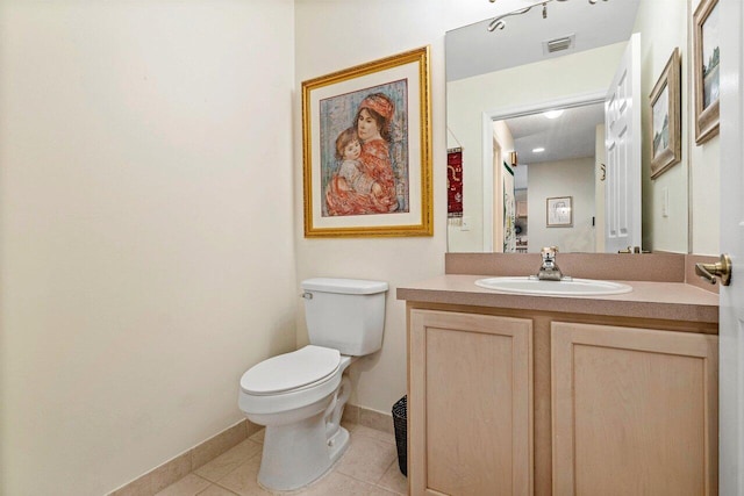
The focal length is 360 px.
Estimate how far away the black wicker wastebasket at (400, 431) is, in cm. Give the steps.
Opposite edges: (403, 395), (404, 476)
True size: about 35.1 cm
Size in pixels = sqrt((404 - 403)^2 + (476 - 395)^2) = 81 px
Depth = focal length * true size / size in pixels = 360 * 35.1 / 81 = 156.0 cm
